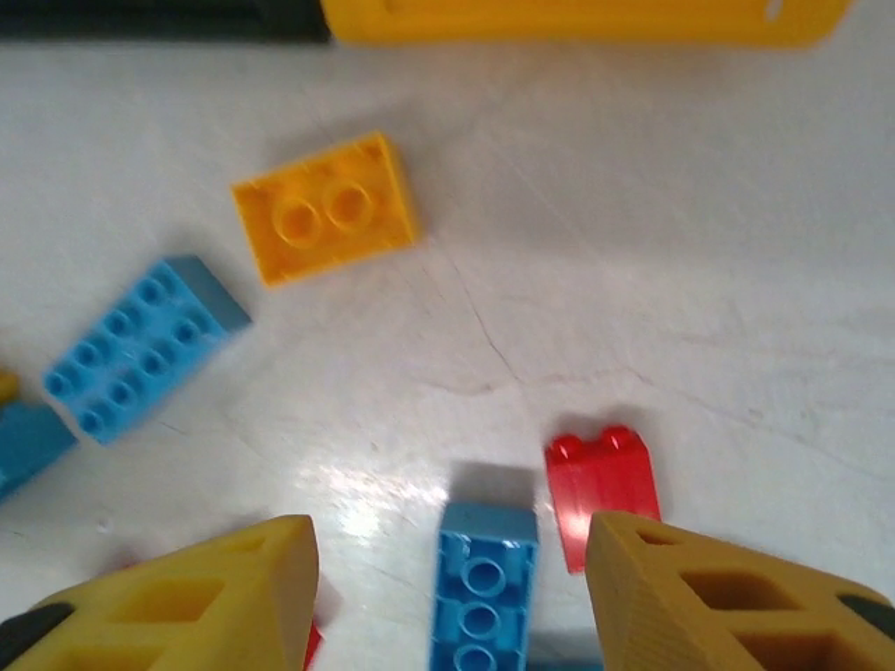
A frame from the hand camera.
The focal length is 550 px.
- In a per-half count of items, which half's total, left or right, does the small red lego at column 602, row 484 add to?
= right
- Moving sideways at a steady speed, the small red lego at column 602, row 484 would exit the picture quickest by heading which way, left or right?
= right
